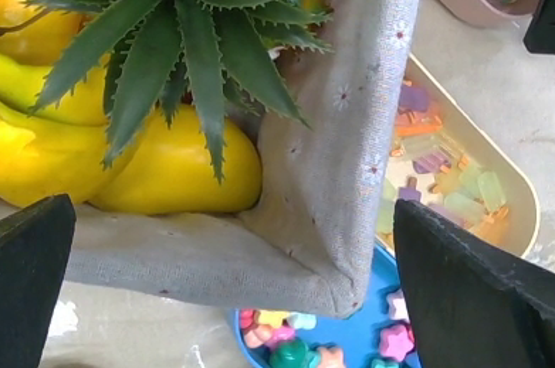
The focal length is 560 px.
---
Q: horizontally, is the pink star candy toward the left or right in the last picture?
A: Right
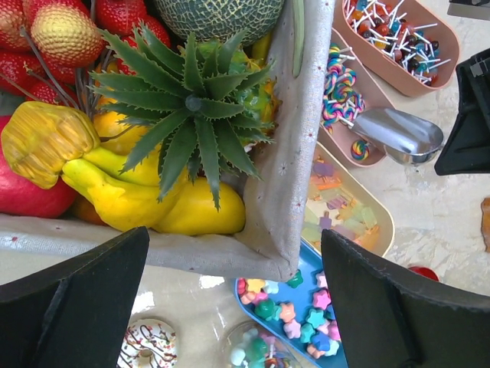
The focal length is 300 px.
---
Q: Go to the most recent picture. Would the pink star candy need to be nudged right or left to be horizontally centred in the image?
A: Left
